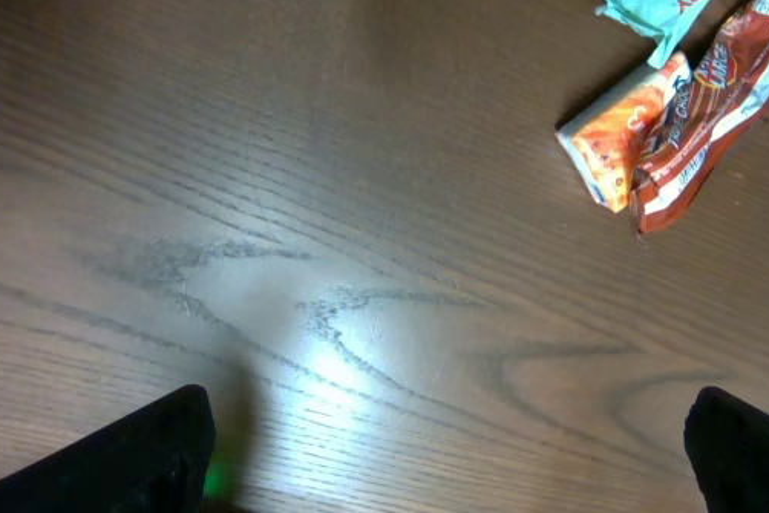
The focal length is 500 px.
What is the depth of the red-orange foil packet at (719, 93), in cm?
25.7
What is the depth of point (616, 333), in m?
0.329
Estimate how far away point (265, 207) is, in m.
0.269
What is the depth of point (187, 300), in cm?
27.8
